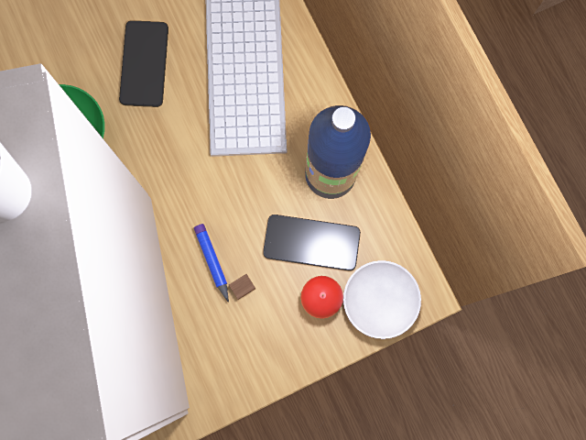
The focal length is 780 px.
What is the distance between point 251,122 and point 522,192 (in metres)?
0.474

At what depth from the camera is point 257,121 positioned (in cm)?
134.3

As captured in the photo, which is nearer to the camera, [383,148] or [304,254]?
[304,254]

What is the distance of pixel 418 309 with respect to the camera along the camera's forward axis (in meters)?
1.267

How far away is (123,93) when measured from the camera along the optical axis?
4.447 ft

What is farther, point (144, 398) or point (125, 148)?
point (125, 148)

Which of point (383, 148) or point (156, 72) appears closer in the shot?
point (156, 72)

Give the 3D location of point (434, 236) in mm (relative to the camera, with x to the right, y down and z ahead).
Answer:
(309, 37, 1707)

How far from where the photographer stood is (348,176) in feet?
3.902

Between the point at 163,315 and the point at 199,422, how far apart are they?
0.200 meters

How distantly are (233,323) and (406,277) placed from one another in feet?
0.967

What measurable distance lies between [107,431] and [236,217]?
2.161 ft

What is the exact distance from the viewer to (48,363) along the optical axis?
70.3cm

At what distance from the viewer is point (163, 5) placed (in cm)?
139.4

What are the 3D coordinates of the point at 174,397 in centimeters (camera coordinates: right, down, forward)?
(-17.1, 25.5, 113.3)

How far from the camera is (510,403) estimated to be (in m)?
2.072

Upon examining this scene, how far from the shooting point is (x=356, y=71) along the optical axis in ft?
5.621
